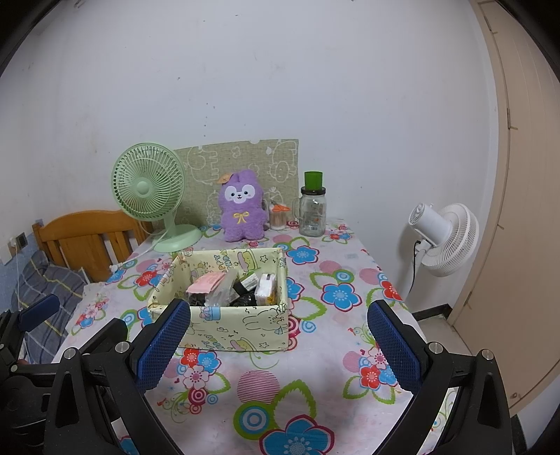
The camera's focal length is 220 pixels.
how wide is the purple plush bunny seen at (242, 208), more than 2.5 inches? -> yes
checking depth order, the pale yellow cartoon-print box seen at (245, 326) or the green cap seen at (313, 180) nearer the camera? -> the pale yellow cartoon-print box
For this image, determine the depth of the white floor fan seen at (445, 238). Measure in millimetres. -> around 594 millimetres
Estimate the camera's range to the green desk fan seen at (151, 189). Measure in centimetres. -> around 46.4 centimetres
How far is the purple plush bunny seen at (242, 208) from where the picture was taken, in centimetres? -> around 61.1 centimetres
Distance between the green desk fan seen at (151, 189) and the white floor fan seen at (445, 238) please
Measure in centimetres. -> around 92.3 centimetres
